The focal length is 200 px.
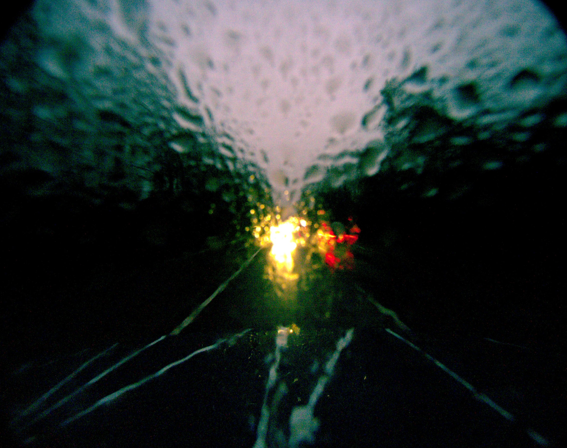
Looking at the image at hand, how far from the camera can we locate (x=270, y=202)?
244ft

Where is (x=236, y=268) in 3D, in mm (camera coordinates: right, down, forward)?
(-1912, 1797, 8141)

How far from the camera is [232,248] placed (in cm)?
1558

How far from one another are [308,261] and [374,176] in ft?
105

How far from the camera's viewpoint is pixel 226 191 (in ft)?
130

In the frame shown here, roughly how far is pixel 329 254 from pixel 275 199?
6610 cm

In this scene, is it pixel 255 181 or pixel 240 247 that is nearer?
pixel 240 247

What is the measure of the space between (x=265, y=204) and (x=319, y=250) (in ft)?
223

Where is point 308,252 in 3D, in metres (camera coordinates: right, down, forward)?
(1.45, 1.68, 11.93)

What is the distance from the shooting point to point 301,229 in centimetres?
4309

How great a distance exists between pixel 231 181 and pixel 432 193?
105 feet

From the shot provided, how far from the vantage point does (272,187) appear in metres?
66.4

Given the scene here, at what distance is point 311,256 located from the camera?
1041 cm

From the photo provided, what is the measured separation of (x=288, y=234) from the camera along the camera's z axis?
32965 mm

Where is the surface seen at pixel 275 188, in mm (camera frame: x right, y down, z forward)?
(-3210, -13513, 77802)

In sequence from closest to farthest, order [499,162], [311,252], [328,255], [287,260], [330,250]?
[287,260] → [328,255] → [311,252] → [330,250] → [499,162]

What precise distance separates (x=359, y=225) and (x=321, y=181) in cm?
3367

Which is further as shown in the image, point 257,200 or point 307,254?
point 257,200

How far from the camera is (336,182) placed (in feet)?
198

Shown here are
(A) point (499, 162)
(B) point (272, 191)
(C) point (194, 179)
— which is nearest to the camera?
(A) point (499, 162)

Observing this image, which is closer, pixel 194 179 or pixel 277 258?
pixel 277 258

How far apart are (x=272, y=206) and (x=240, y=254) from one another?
63.1m

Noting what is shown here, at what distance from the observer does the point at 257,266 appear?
8188mm
